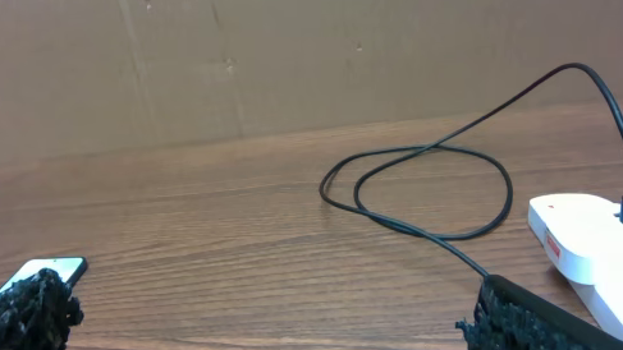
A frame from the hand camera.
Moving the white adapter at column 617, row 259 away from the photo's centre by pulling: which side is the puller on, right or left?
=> Right
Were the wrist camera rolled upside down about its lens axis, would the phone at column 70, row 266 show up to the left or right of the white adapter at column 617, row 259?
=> Right
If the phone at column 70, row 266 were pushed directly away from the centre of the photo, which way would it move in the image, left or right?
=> Left
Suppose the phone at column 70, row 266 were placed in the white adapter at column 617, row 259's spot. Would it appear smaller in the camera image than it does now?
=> No
